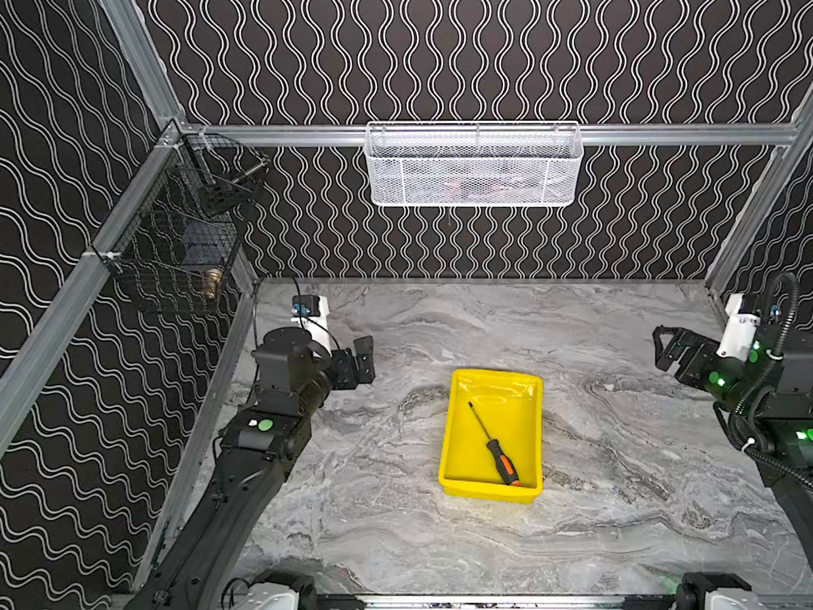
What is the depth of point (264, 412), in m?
0.594
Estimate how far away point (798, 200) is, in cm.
96.4
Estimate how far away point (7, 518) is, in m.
0.591
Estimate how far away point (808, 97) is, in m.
0.904
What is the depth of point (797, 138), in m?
0.937
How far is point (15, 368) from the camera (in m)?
0.590
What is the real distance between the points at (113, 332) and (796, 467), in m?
0.952
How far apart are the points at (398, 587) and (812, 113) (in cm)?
111.4
